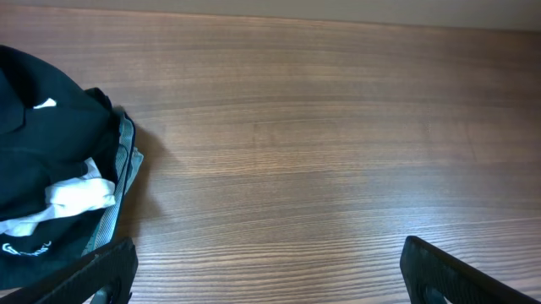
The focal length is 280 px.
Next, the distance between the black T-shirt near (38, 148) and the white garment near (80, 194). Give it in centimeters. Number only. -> 7.0
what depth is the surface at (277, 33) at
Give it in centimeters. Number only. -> 62.5
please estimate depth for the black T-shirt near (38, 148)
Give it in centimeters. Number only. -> 31.5
